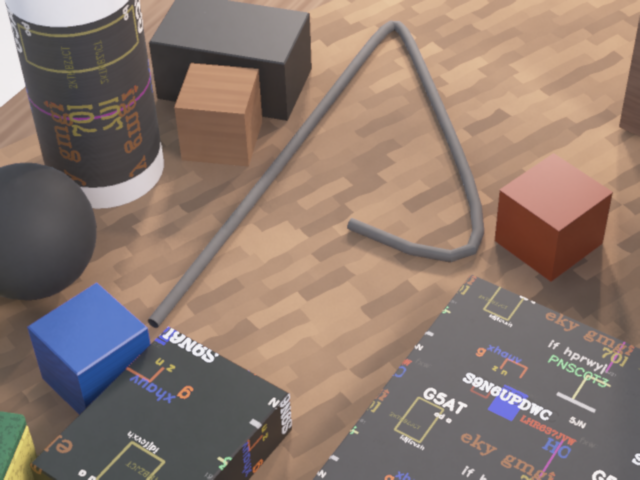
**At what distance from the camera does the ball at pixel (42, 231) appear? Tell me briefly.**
The depth of the ball at pixel (42, 231) is 593 millimetres.

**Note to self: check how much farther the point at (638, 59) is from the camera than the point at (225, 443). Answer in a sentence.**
The range offset of the point at (638, 59) beyond the point at (225, 443) is 135 millimetres.

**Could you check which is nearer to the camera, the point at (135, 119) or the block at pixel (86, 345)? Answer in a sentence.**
Of the point at (135, 119) and the block at pixel (86, 345), the one in front from the camera's view is the block at pixel (86, 345).

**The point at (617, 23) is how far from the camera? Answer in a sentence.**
The point at (617, 23) lies at roughly 782 millimetres from the camera.

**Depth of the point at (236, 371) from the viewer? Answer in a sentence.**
The distance between the lens and the point at (236, 371) is 566 millimetres.

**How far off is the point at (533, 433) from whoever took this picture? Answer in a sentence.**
From the lens, the point at (533, 433) is about 548 millimetres away.

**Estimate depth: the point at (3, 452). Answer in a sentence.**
The distance from the camera to the point at (3, 452) is 525 millimetres.

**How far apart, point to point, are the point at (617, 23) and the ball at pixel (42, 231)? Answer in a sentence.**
Taking depth into account, the point at (617, 23) and the ball at pixel (42, 231) are 384 millimetres apart.

